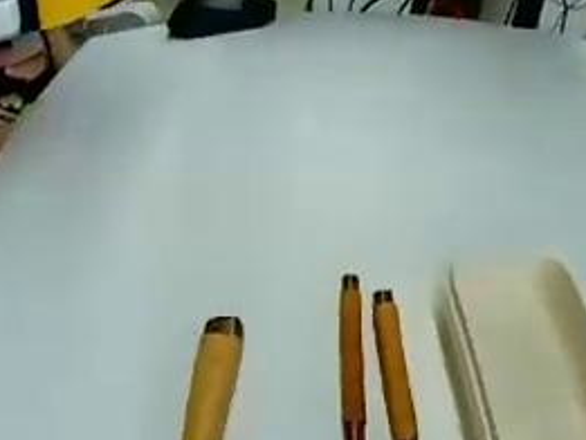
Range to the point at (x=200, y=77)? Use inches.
About 13.3 inches.
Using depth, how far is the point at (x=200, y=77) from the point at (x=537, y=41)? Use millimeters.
It comes to 323 millimeters.
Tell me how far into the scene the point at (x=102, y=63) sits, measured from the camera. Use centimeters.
The depth is 38.4 centimeters.
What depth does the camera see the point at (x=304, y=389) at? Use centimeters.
The depth is 15.9 centimeters.
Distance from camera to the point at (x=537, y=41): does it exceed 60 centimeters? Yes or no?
No.
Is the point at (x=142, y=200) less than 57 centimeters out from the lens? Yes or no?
Yes.
